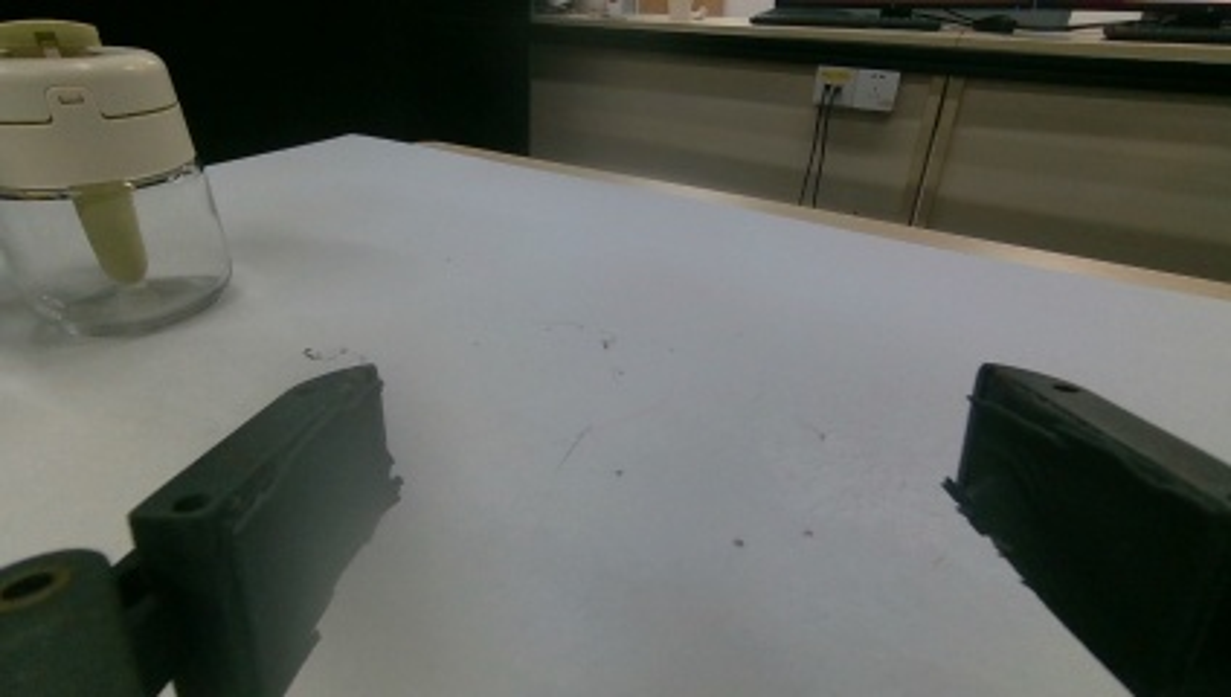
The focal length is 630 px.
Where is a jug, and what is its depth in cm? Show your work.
Pixel: (114, 242)
Endpoints: (116, 47), (116, 332)
Size in pixels = 332 - 47 = 285 px
Real size ≈ 12.2 cm
Depth = focal length × real size / size in pixels = 630 × 12.2 / 285 = 27.0 cm
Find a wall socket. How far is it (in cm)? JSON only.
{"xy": [866, 85], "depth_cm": 133.0}
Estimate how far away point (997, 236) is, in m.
1.344
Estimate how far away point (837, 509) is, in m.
0.199
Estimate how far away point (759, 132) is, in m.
1.484
